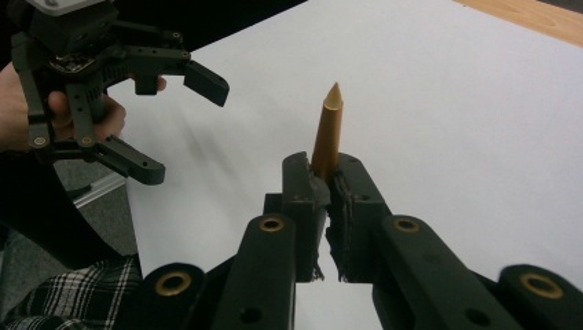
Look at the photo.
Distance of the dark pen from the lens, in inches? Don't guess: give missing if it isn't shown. missing
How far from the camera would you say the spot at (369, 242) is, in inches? 3.0 in
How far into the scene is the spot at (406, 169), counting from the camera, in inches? 10.7 in
